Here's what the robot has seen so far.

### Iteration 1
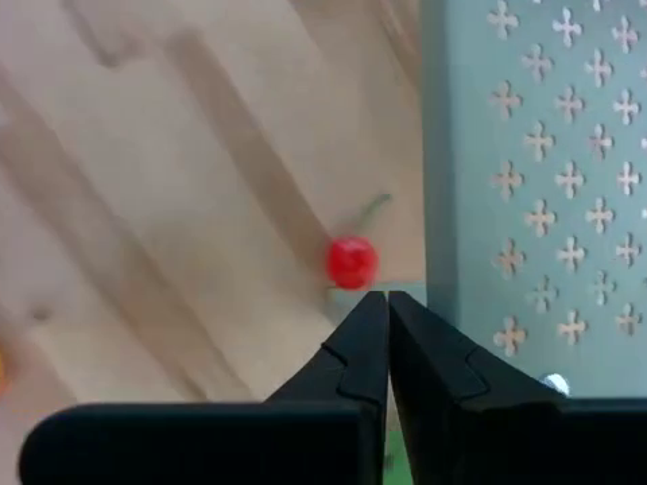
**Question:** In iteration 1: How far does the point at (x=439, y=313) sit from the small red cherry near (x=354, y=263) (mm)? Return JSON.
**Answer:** {"estimate_mm": 104}


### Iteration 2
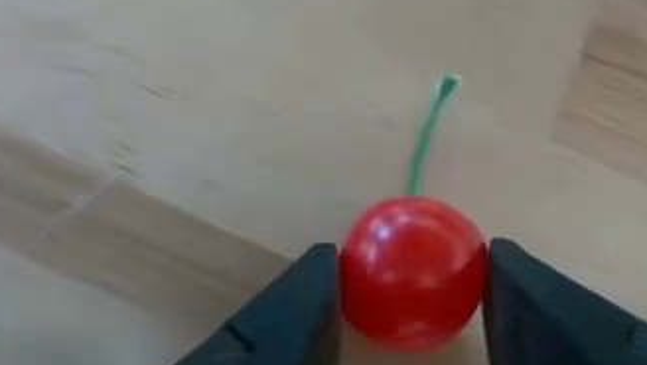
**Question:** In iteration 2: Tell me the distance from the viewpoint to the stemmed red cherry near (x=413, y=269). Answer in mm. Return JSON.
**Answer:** {"estimate_mm": 99}

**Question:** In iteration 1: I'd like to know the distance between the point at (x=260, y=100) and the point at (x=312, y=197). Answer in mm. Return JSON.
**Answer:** {"estimate_mm": 51}

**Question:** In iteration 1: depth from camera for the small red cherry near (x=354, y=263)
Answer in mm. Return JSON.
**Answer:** {"estimate_mm": 205}

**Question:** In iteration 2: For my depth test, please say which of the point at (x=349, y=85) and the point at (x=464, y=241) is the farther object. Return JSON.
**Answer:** {"estimate": "point at (x=349, y=85)"}

